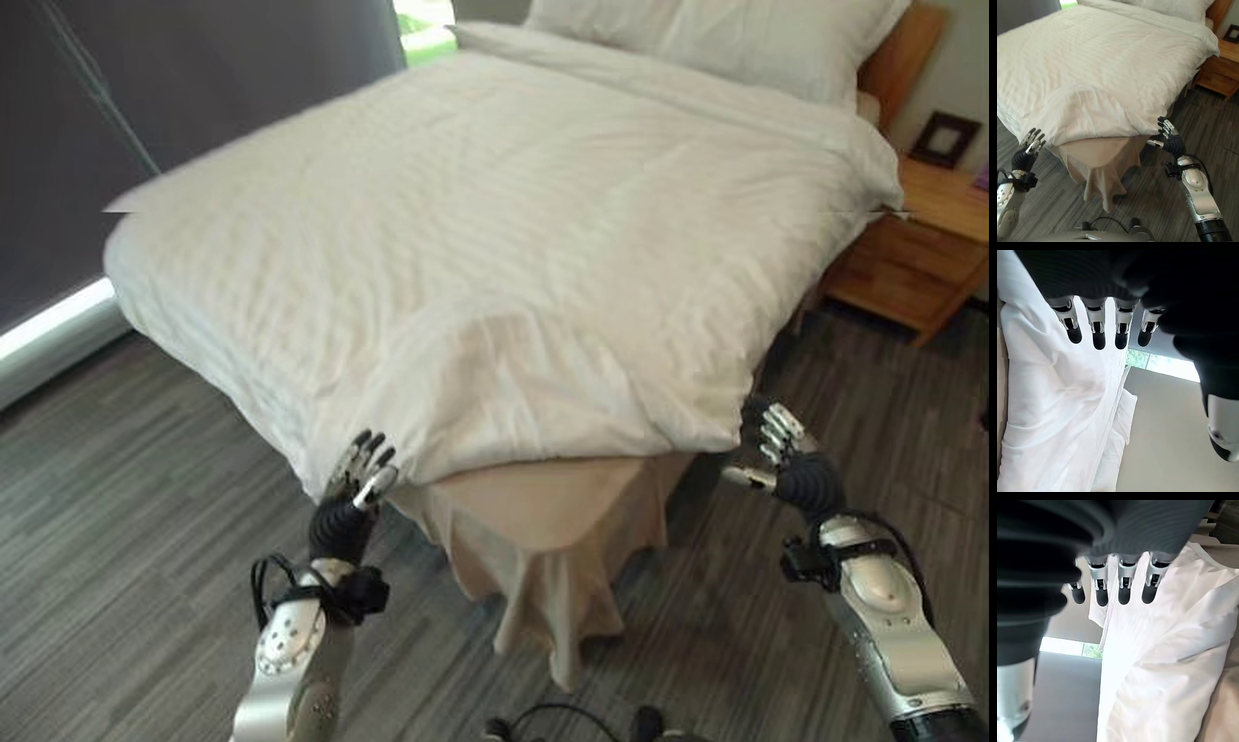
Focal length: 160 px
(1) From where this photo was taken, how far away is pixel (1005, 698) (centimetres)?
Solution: 6.8
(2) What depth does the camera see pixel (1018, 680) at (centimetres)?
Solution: 7.0
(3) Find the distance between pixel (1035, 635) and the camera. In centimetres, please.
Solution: 6.7
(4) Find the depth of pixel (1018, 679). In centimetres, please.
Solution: 6.9
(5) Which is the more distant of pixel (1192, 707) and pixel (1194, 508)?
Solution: pixel (1192, 707)
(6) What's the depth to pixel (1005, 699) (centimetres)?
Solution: 6.8
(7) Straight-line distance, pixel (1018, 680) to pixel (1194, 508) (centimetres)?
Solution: 10.9
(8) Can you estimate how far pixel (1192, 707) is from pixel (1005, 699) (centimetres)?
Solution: 30.7
